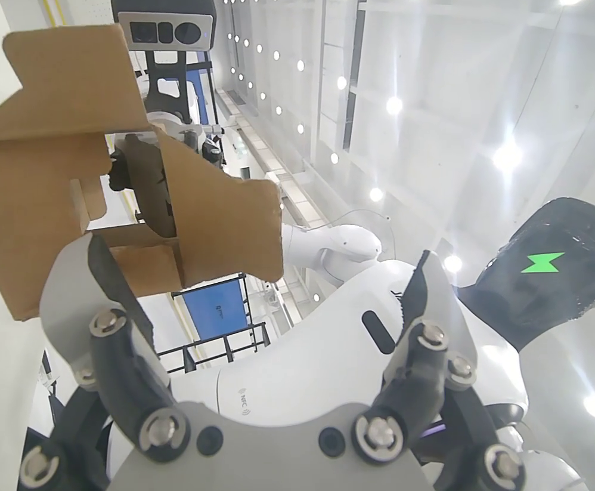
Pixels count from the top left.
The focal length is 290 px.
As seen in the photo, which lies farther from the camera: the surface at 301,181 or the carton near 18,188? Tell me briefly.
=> The surface at 301,181.
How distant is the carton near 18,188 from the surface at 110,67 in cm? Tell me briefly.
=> ~6 centimetres
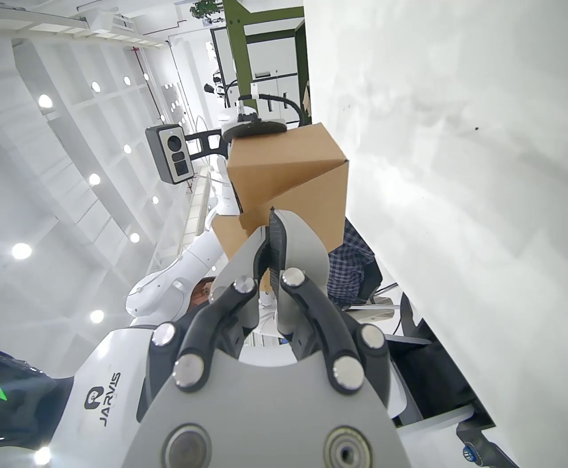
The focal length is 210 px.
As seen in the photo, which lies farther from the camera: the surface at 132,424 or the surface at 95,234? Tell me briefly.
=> The surface at 95,234.
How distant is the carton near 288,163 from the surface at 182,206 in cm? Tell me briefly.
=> ~665 centimetres
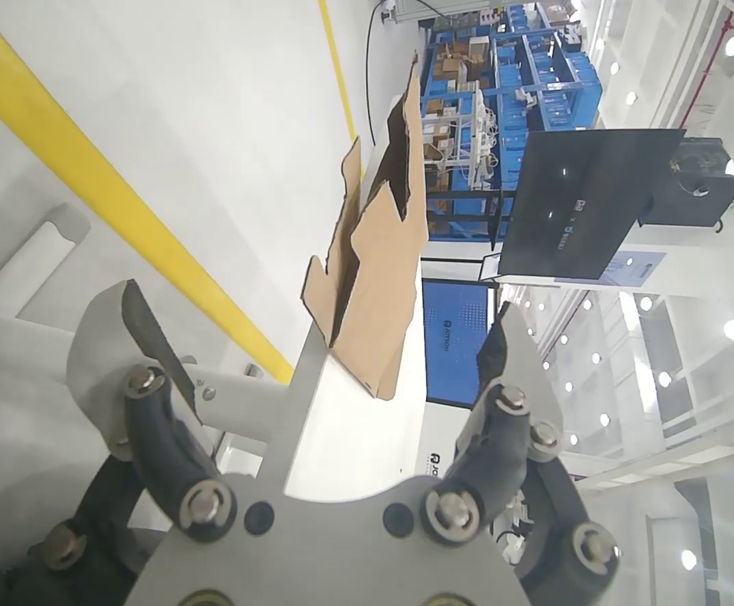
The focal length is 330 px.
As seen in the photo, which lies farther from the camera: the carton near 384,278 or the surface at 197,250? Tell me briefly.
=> The surface at 197,250.
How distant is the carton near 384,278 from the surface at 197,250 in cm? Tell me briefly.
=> ~82 centimetres
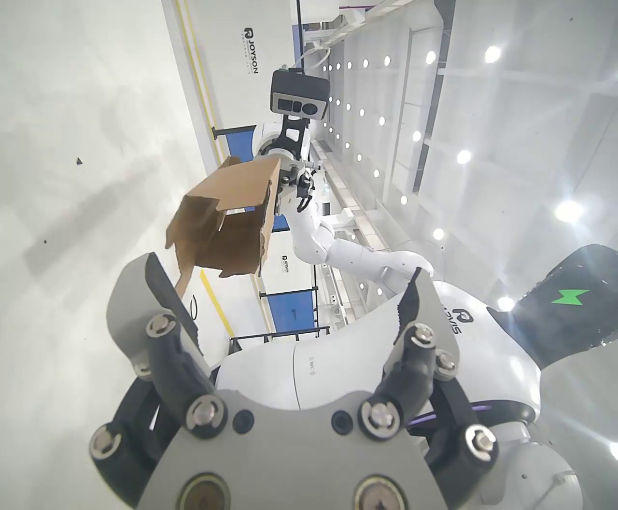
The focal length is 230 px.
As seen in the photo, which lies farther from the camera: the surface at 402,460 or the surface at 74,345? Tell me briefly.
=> The surface at 74,345.
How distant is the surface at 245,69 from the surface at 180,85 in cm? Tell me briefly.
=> ~250 centimetres
